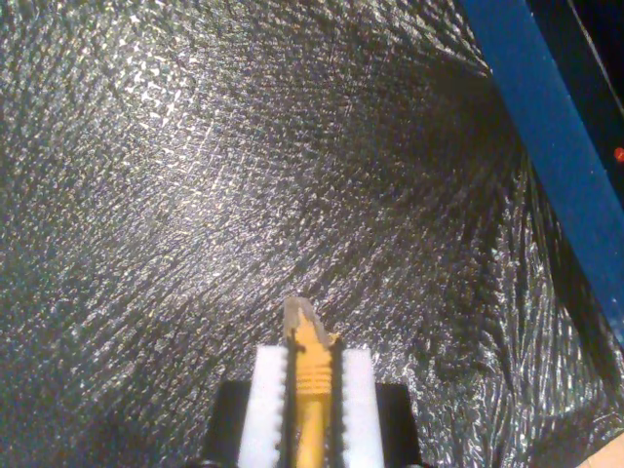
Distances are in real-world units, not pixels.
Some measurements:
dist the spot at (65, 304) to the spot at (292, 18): 0.234 m
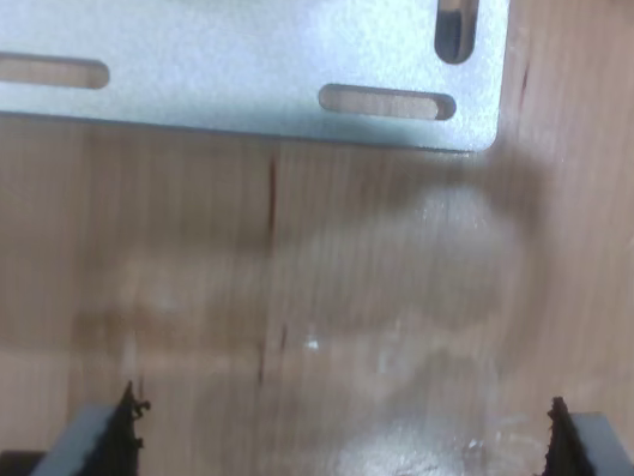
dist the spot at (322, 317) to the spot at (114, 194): 0.055 m
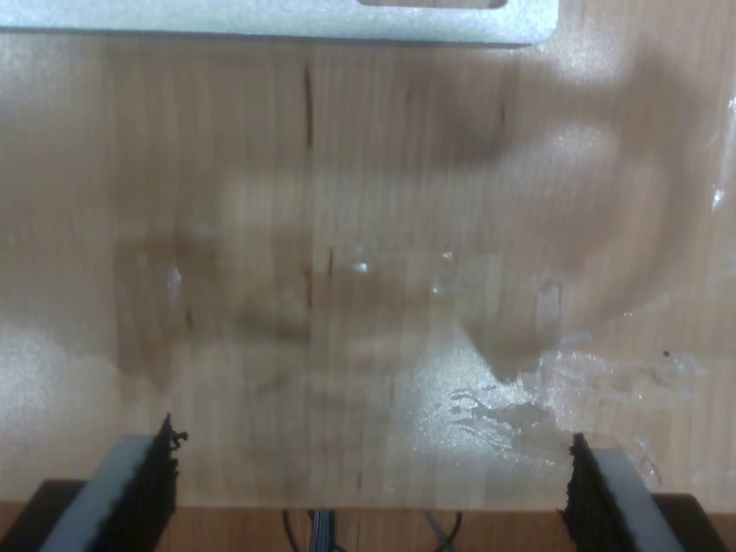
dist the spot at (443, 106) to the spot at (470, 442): 0.081 m
